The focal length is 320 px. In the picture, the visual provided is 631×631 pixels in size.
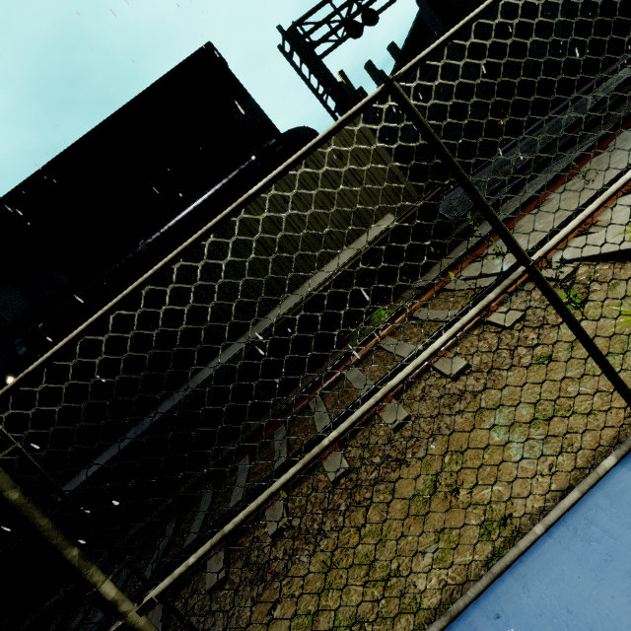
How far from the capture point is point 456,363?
3184 millimetres

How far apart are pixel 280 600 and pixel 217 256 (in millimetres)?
6509

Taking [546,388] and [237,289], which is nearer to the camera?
[546,388]

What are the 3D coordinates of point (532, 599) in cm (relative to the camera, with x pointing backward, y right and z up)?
(-134, 92, -121)

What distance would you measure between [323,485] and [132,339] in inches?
241

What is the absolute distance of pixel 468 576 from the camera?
1634 millimetres

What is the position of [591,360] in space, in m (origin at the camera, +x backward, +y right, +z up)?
(-2.24, 1.95, -0.32)

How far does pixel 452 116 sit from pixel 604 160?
3661cm

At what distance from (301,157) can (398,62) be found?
1774 inches

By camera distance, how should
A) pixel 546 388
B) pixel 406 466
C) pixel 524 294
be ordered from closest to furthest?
pixel 546 388 → pixel 406 466 → pixel 524 294

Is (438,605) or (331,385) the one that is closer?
(438,605)

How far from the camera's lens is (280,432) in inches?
203

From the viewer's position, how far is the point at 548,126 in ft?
65.4

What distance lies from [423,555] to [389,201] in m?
7.38

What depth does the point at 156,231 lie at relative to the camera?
35.1ft

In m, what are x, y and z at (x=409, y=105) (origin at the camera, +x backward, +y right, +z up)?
(-1.38, 0.41, 0.92)

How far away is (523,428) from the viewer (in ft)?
7.09

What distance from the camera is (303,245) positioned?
25.1 ft

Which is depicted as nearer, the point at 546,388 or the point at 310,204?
the point at 546,388

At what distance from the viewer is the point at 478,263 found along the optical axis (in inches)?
214

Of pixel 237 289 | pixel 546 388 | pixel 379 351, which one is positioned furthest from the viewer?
pixel 237 289

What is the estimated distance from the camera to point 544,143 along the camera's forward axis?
1461cm

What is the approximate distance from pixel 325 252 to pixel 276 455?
190 inches
